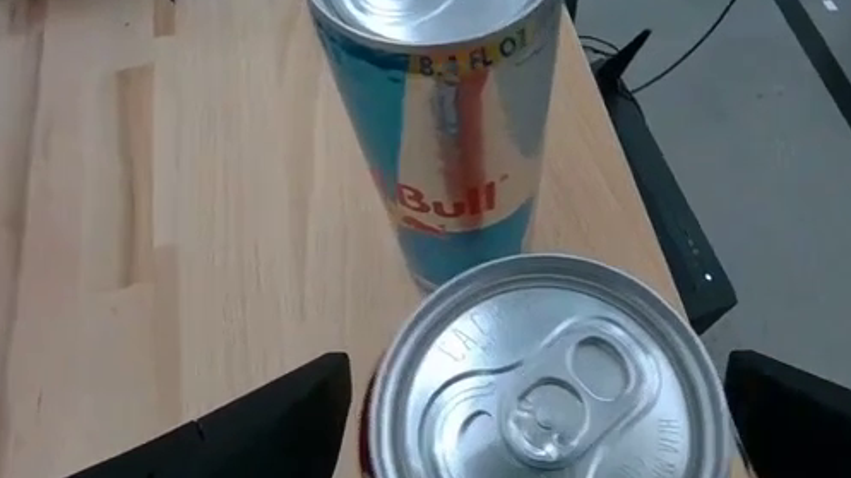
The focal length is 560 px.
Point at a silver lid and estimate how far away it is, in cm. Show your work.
Location: (552, 441)
Edges: (374, 417), (725, 417)
Size in pixels = 725 − 374 = 351 px
Real size ≈ 5.4 cm
Distance = focal length × real size / size in pixels = 560 × 5.4 / 351 = 8.6 cm
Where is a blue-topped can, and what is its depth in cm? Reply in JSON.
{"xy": [437, 31], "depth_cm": 10.0}
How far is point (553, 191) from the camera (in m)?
0.24
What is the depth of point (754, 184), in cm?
143.6
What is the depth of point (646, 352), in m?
0.09
